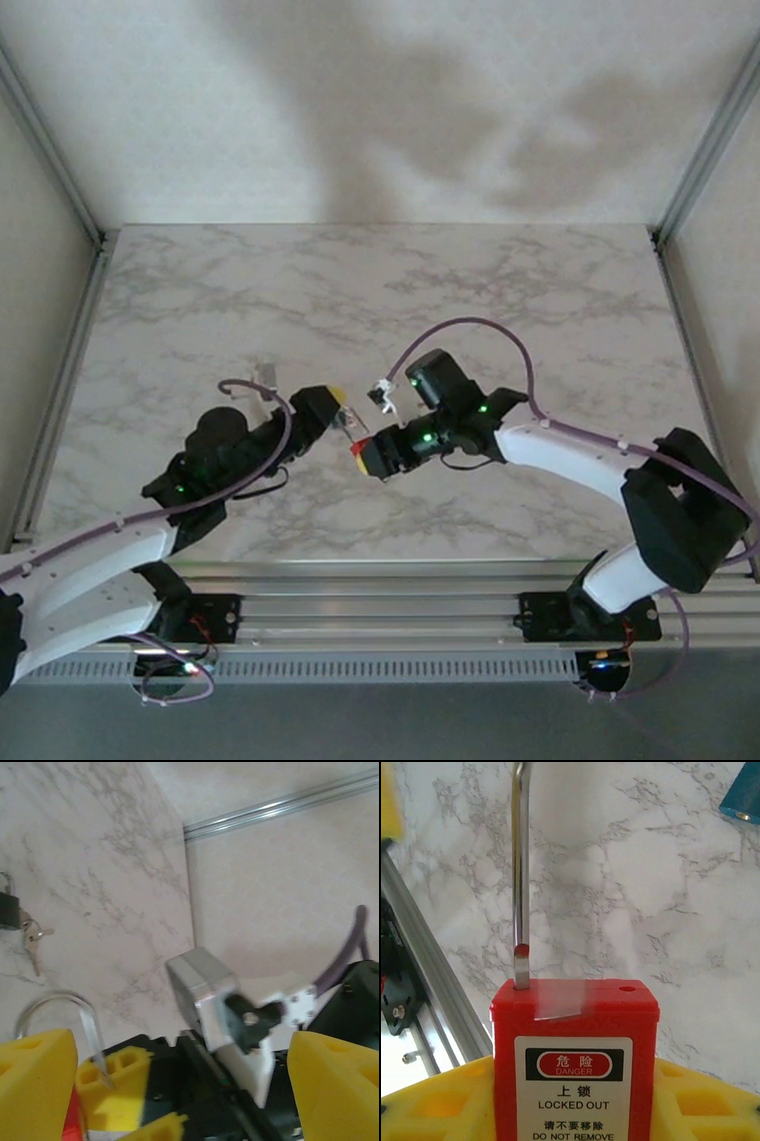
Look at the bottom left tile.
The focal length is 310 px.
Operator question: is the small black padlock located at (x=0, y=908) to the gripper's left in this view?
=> yes
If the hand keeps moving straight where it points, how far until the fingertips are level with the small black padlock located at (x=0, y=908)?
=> About 15.7 cm.
